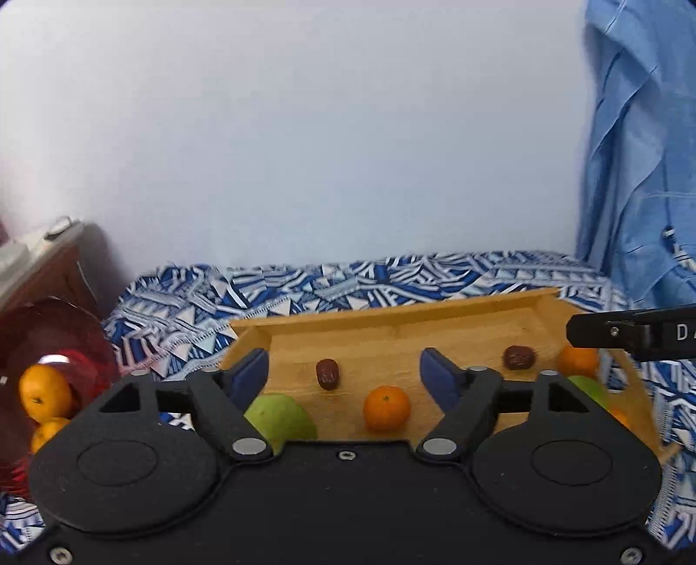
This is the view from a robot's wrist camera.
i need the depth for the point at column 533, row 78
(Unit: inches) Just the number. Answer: 15.6
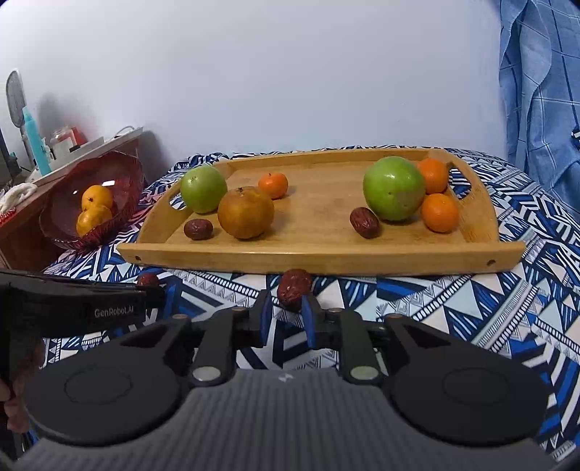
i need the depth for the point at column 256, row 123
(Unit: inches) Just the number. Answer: 24.1
